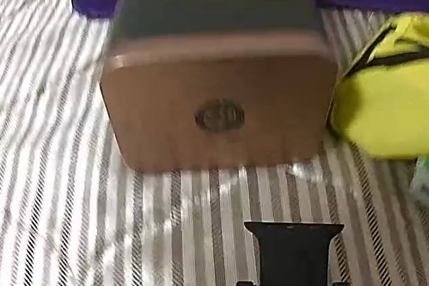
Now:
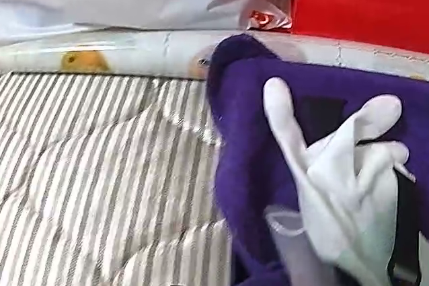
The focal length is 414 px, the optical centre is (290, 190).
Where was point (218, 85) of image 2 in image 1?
out of view
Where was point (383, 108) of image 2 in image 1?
out of view
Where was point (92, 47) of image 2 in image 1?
out of view
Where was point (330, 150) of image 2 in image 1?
out of view
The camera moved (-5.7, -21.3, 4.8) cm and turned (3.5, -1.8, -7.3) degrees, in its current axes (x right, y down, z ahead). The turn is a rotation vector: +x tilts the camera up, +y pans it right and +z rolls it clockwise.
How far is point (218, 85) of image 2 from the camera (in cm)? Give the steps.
In image 1: out of view, so can't triangulate
Estimated depth ≈ 25.8 cm
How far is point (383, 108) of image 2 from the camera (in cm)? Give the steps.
In image 1: out of view, so can't triangulate
Estimated depth ≈ 24.4 cm
